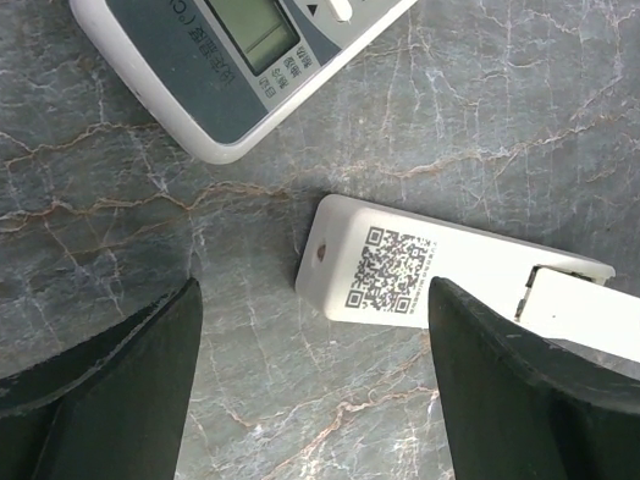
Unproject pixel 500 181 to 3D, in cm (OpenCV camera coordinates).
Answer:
(7.1, -2.3, 20.7)

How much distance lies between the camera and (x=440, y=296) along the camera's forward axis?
135 mm

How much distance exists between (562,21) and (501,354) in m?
0.161

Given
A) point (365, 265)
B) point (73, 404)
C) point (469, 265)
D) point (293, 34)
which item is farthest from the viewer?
point (469, 265)

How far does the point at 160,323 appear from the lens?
11.0 cm

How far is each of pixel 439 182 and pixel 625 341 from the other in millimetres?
94

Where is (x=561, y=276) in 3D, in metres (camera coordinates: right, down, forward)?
(0.091, 0.014, 0.200)

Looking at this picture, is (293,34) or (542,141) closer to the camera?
(293,34)

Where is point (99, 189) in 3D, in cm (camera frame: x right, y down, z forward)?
(-5.5, -1.3, 13.2)

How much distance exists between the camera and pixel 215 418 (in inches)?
6.68

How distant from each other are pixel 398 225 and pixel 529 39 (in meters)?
0.095

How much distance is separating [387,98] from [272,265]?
6.5cm

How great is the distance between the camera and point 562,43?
0.664ft

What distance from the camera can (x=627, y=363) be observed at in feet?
1.006

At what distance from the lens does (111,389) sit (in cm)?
8.5

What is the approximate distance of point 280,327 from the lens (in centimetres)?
17.3

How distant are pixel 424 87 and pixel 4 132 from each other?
0.404 ft

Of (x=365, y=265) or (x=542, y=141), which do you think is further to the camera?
(x=542, y=141)

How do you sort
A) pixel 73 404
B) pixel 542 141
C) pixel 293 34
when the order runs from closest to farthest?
pixel 73 404
pixel 293 34
pixel 542 141

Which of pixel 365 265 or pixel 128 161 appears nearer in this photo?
pixel 128 161

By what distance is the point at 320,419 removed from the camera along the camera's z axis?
0.635ft

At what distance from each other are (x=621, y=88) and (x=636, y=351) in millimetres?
114

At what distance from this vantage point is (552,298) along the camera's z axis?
201 millimetres
